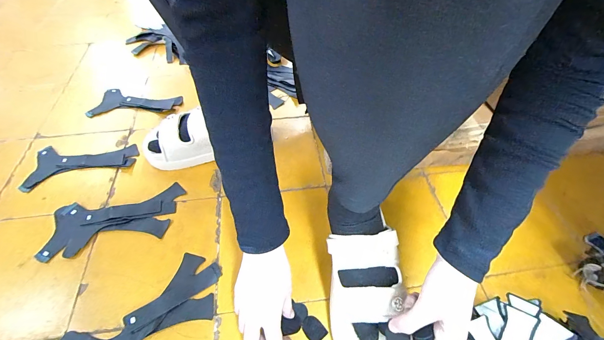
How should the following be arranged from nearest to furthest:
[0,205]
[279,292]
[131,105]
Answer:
[279,292]
[0,205]
[131,105]

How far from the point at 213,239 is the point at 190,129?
20.7 centimetres

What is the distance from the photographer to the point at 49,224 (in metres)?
0.466

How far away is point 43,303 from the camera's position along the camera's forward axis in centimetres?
38.9

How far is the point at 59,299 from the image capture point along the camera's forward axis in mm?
395

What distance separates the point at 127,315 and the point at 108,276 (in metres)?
0.074

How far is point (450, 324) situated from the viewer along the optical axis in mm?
279

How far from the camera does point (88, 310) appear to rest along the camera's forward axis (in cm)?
39.3

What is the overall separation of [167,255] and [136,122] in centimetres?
33.7

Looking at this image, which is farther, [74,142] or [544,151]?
[74,142]

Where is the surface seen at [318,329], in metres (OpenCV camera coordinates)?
(0.023, 0.223, 0.387)

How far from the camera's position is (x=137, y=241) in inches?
17.70

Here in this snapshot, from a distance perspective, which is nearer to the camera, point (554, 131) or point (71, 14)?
point (554, 131)

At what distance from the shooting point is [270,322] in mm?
340

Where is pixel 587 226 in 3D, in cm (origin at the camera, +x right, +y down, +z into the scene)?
(49.0, 9.7, 48.1)

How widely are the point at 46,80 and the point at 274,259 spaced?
3.048 feet

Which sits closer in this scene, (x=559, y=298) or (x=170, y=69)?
(x=559, y=298)

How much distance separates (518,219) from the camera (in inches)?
10.73

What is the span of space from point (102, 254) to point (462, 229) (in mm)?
513

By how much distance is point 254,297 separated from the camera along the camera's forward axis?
35.2 centimetres

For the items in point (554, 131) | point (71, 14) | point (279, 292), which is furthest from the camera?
point (71, 14)

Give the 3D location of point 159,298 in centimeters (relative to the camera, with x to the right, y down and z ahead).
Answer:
(-20.8, 18.8, 40.1)

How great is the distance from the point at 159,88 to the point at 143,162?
25.7 centimetres
